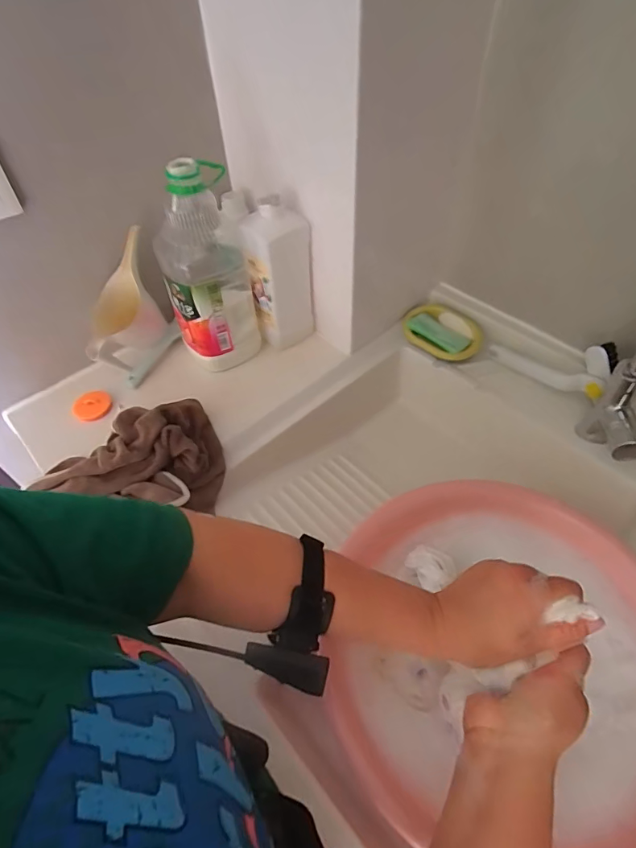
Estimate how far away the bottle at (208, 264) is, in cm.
64.8
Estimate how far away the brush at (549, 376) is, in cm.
67.4
